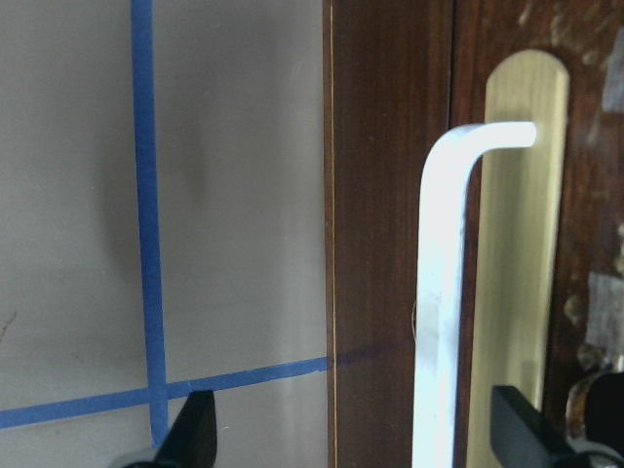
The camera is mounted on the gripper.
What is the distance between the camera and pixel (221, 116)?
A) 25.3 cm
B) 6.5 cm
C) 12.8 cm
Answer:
A
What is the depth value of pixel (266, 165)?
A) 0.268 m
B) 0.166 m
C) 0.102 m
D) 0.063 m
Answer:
A
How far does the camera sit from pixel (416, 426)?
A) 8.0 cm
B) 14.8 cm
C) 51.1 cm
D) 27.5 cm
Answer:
B
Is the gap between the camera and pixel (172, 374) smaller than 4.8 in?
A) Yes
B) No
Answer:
B
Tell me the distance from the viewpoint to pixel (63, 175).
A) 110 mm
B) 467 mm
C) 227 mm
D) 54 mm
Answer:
C
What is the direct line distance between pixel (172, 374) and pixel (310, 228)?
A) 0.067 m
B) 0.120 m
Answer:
B
